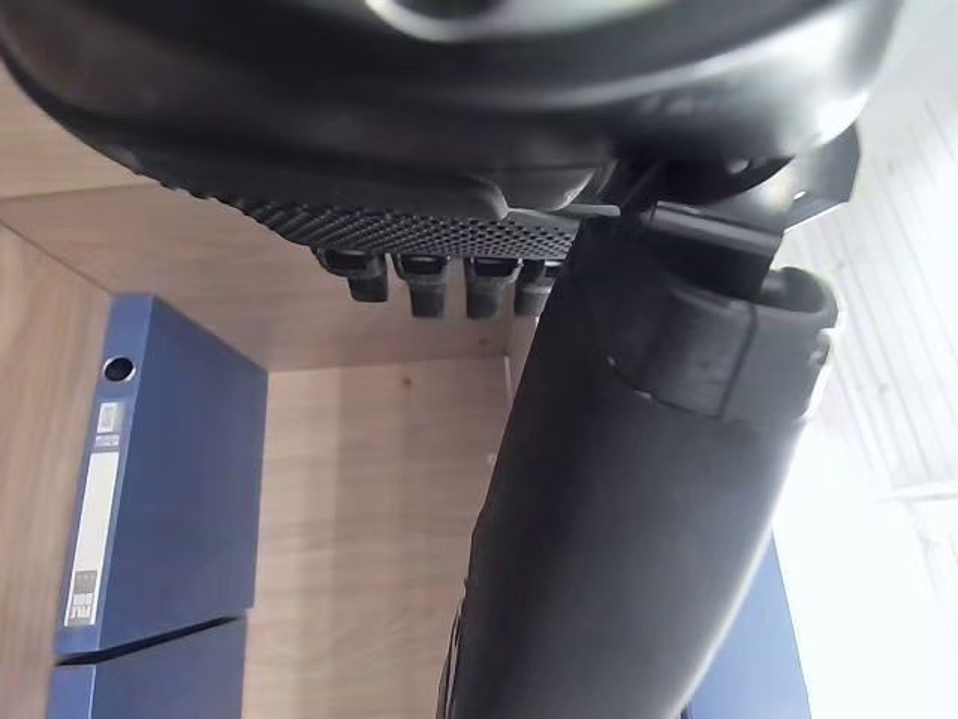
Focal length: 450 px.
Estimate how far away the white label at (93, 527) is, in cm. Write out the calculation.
Real size ≈ 13.4 cm
Endpoints: (79, 625), (104, 452)
Size in pixels = √((104 − 79)² + (625 − 452)²) = 175 px
Depth = focal length × real size / size in pixels = 450 × 13.4 / 175 = 34.5 cm
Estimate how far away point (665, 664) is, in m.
0.06
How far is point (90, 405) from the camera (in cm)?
39.0
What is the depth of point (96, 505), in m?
0.37
